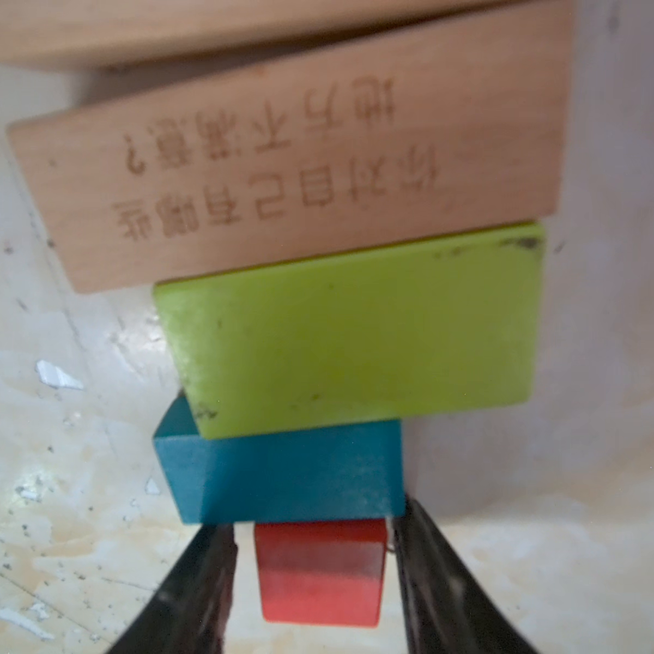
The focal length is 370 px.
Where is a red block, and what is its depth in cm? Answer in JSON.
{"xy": [322, 572], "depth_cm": 8.6}
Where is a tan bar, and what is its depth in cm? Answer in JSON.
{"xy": [285, 169], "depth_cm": 5.2}
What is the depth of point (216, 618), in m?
0.079
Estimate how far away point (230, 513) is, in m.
0.080
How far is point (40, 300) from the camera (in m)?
0.078
